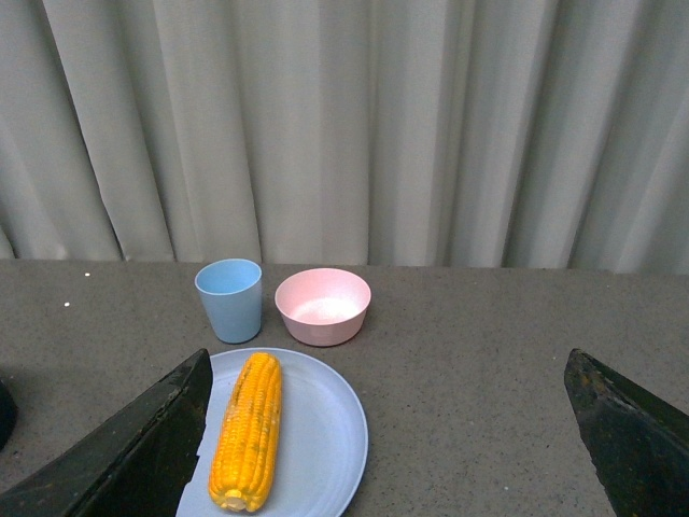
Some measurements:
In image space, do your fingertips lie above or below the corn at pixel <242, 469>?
Above.
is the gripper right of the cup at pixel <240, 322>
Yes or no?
Yes.
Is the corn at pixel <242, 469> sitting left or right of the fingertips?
Left.
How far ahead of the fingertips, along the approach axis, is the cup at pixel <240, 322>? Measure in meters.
Roughly 0.328 meters.
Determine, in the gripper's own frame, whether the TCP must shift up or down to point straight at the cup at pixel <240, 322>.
Down.
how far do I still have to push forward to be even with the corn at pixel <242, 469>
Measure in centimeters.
Roughly 12.7 centimeters.
